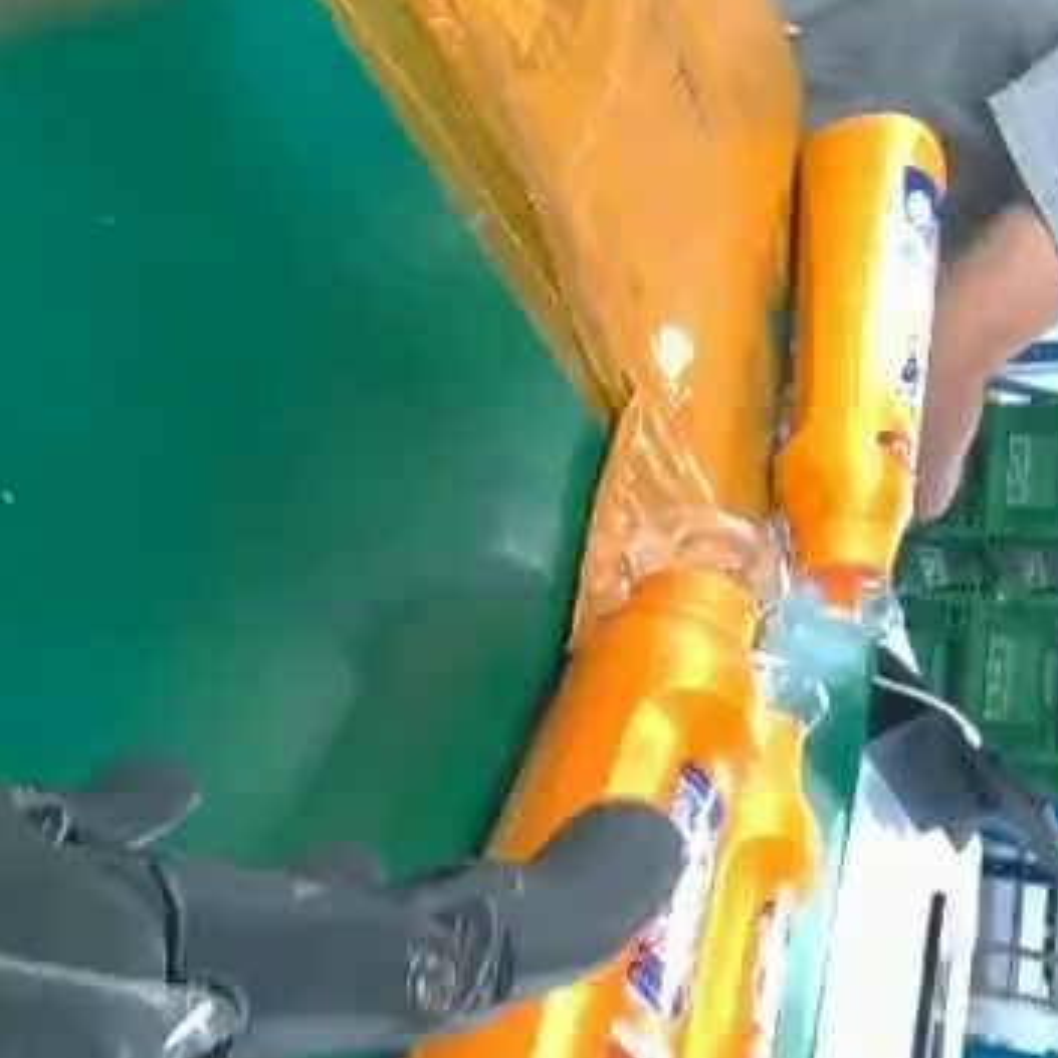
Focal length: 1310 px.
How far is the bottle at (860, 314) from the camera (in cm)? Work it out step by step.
Physical size: about 27.1 cm
Edges: (836, 604), (878, 114)
Size in pixels = sqrt((878 - 836)^2 + (604 - 114)^2) = 492 px
Distance from the camera = focal length * physical size / size in pixels = 1310 * 27.1 / 492 = 72.2 cm
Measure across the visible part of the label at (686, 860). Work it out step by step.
Physical size: about 8.0 cm
Edges: (650, 1007), (708, 776)
Size in pixels = sqrt((708 - 650)^2 + (1007 - 776)^2) = 238 px
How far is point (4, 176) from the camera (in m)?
0.280
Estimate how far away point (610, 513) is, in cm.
52.1
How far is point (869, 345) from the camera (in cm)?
66.5
